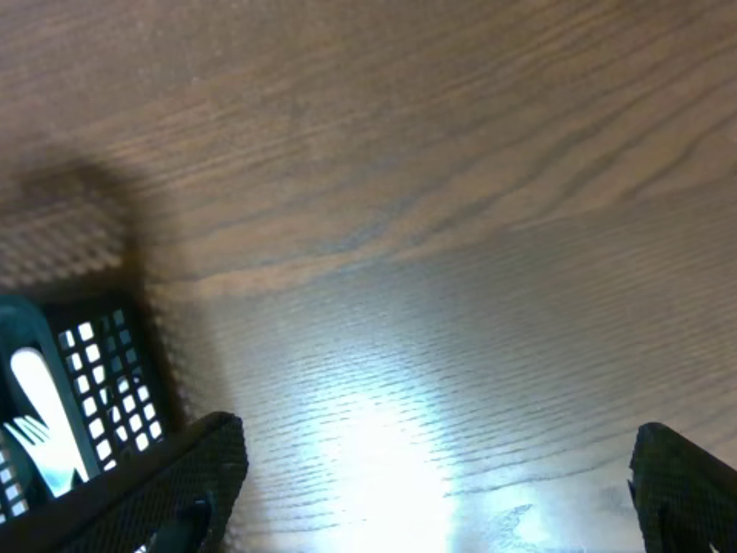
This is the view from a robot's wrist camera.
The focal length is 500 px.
The white plastic fork at (x=45, y=447) is to the right of the end effector, true? -> no
The white utensil at (x=28, y=363) is to the right of the end effector, true? -> no
how far till the fingertips are even with the white utensil at (x=28, y=363) -> 19.2 centimetres
